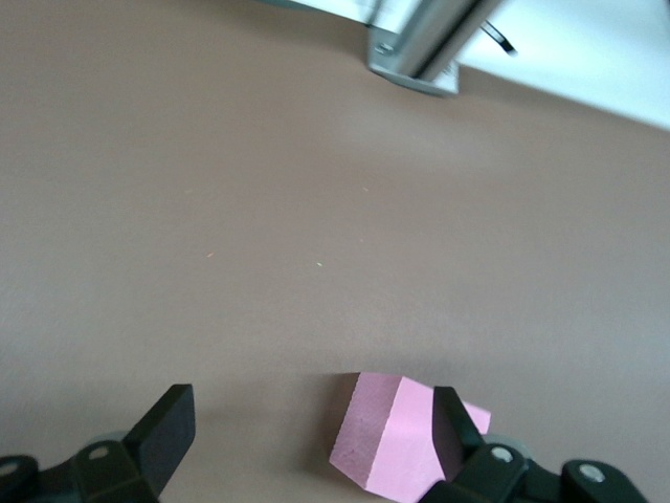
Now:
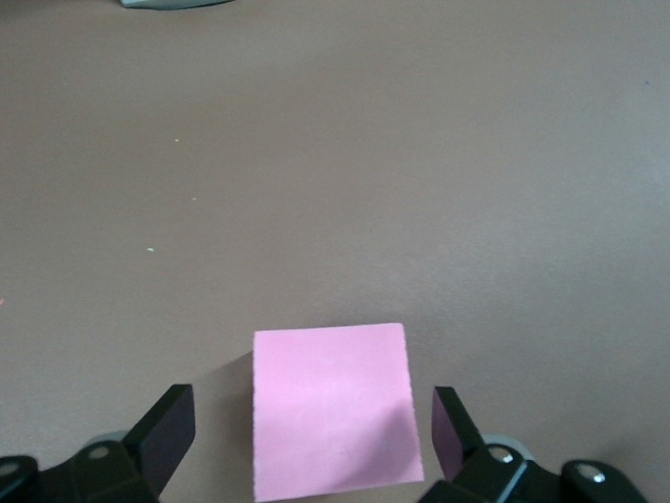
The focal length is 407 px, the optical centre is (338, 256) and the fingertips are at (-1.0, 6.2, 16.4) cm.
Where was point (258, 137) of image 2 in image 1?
[419, 212]
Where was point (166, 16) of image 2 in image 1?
[394, 89]
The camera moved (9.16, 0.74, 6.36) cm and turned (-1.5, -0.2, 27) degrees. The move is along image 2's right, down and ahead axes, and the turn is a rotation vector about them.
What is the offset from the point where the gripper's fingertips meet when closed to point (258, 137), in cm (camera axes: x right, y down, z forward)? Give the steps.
In image 1: (419, 212)
Lens distortion: small
Without the rotation = (419, 212) rotated by (1.5, 0.2, -27) degrees = (389, 169)
Disparity in x = 389 − 258 = 131 px
Pixels from centre = 389 − 338 = 51 px
Depth = (focal length × move right − pixels from centre × move ahead) ÷ disparity = (407 × 9.16 − 51 × 6.36) ÷ 131 = (3728.12 − 324.36) ÷ 131 = 3403.76 ÷ 131 = 26.0 cm
Right of the camera = (x − centre x) × depth ÷ focal length = (258 − 338) × 26.0 ÷ 407 = -5.1 cm
Down from the camera = (y − centre y) × depth ÷ focal length = (137 − 256) × 26.0 ÷ 407 = -7.6 cm
From the fingertips = (right, down, depth) − fingertips = (-5.1, -7.6, 26.0) − (-1.0, 6.2, 16.4) = (-4.1, -13.8, 9.6) cm
Between the fingers? no
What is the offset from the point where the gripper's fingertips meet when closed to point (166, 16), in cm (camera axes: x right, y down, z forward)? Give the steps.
In image 1: (394, 89)
Lens distortion: small
Without the rotation = (394, 89) rotated by (1.5, 0.2, -27) degrees = (311, 69)
Disparity in x = 311 − 166 = 145 px
Pixels from centre = 311 − 338 = -27 px
Depth = (focal length × move right − pixels from centre × move ahead) ÷ disparity = (407 × 9.16 − (-27) × 6.36) ÷ 145 = (3728.12 − (-171.72)) ÷ 145 = 3899.84 ÷ 145 = 26.9 cm
Right of the camera ≈ -11.5 cm
Down from the camera ≈ -16.0 cm
From the fingertips = (right, down, depth) − fingertips = (-11.5, -16.0, 26.9) − (-1.0, 6.2, 16.4) = (-10.5, -22.2, 10.5) cm
Between the fingers? no
